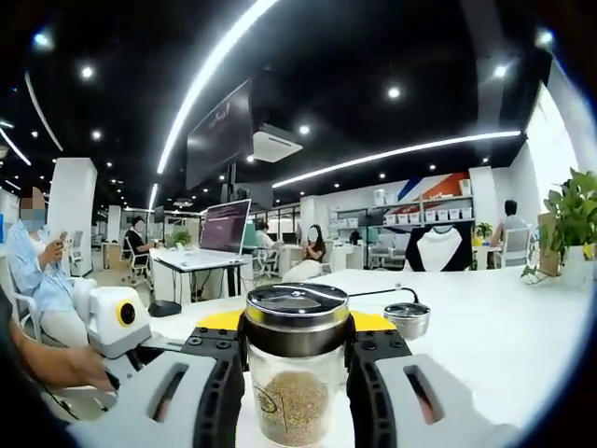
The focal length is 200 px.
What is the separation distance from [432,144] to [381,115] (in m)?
1.089

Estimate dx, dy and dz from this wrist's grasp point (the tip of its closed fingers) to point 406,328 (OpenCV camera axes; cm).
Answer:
(9.2, 4.3, 1.8)

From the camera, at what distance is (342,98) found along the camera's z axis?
237.6 cm

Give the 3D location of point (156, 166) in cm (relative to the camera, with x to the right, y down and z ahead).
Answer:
(-340.2, -138.4, 373.2)

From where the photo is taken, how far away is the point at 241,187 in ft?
6.695

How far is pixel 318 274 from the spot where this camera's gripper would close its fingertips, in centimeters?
253.2

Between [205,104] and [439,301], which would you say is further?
[205,104]

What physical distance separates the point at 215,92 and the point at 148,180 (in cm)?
389.6

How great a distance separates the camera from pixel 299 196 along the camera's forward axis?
597.0 centimetres

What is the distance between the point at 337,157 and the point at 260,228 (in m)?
2.411

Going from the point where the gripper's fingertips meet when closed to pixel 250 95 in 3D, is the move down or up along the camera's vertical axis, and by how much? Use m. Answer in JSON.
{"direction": "up", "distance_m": 0.537}

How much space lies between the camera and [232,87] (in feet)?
6.702

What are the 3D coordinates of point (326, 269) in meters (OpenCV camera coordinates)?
(0.412, 0.646, 2.731)

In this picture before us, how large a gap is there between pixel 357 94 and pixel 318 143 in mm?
1505

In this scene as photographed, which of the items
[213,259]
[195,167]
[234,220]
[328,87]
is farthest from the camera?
[328,87]

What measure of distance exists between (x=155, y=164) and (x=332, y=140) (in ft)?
13.376

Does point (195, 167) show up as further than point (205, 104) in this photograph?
No

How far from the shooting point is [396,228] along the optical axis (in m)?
4.608

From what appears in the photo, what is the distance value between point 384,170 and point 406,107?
8.505 feet

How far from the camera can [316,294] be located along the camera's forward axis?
92 millimetres

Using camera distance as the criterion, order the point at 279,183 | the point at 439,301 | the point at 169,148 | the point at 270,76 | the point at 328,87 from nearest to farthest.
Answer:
1. the point at 439,301
2. the point at 270,76
3. the point at 328,87
4. the point at 169,148
5. the point at 279,183

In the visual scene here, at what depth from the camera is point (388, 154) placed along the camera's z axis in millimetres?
3357

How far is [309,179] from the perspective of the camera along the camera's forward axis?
5490 millimetres

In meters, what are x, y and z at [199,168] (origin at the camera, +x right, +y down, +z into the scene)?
(-0.473, -0.268, 0.844)

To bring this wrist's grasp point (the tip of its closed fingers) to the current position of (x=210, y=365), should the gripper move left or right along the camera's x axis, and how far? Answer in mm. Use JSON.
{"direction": "left", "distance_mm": 40}

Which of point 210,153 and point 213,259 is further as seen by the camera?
point 210,153

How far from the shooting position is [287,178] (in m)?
5.170
